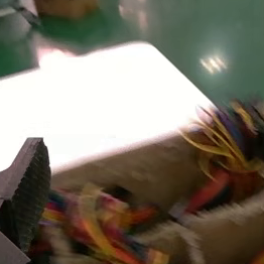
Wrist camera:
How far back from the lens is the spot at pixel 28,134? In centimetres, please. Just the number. 78.0
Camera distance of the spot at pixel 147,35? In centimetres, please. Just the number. 211.6
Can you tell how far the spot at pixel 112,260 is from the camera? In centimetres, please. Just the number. 26.4
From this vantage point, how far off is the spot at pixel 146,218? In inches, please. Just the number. 13.5
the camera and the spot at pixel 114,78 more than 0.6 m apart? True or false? true
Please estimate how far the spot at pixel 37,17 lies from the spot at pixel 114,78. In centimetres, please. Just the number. 176.8
